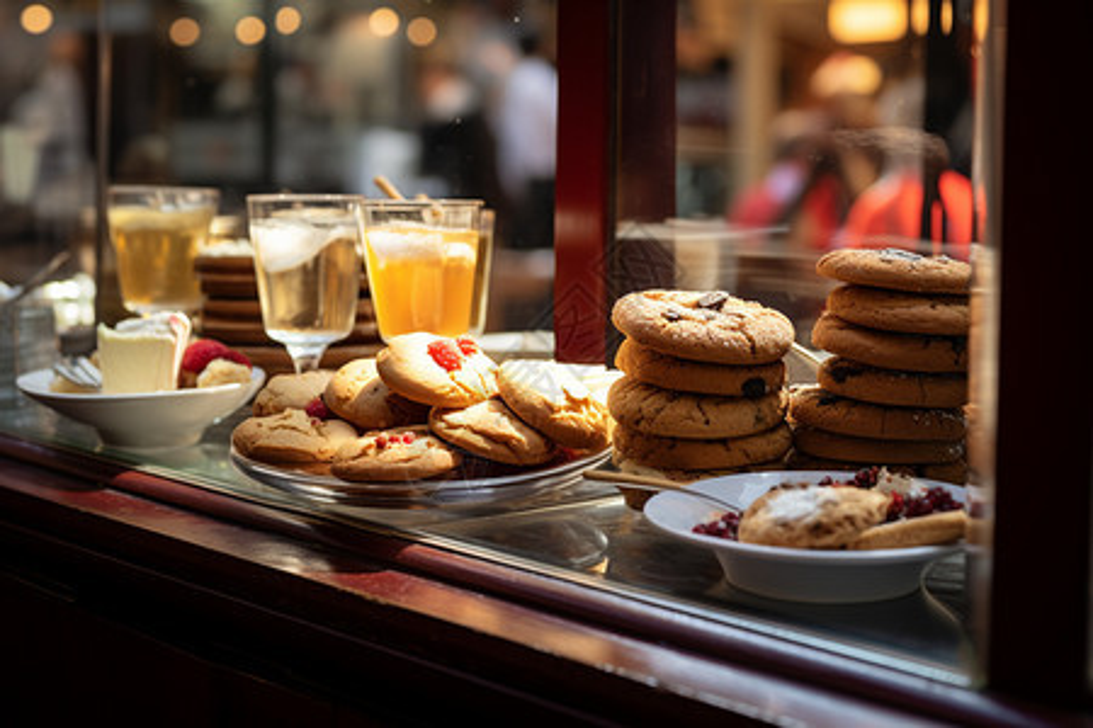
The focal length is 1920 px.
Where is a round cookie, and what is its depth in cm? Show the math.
Pixel: (705, 326)
Edge pixels: (613, 311), (793, 340)
Span in the image = √((793 − 613)² + (340 − 311)²) = 182 px
True span ≈ 10.2 cm
Depth = focal length × true span / span in the image = 1920 × 10.2 / 182 = 107.6 cm
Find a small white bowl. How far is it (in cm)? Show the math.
Pixel: (795, 561)
Edge pixels: (644, 510), (921, 578)
Span in the image = √((921 − 644)² + (578 − 510)²) = 285 px
True span ≈ 14.1 cm
Depth = focal length × true span / span in the image = 1920 × 14.1 / 285 = 95.0 cm
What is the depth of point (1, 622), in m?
1.314
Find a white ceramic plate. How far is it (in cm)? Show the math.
Pixel: (426, 493)
Edge pixels: (246, 474), (606, 455)
Span in the image = √((606 − 246)² + (474 − 455)²) = 361 px
True span ≈ 20.9 cm
Depth = focal length × true span / span in the image = 1920 × 20.9 / 361 = 111.2 cm
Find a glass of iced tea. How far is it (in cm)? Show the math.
Pixel: (307, 270)
Edge pixels: (302, 195), (312, 367)
Span in the image = √((312 − 302)² + (367 − 195)²) = 172 px
True span ≈ 12.6 cm
Depth = focal length × true span / span in the image = 1920 × 12.6 / 172 = 140.7 cm
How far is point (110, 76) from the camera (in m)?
1.859
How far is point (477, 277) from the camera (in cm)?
137.9
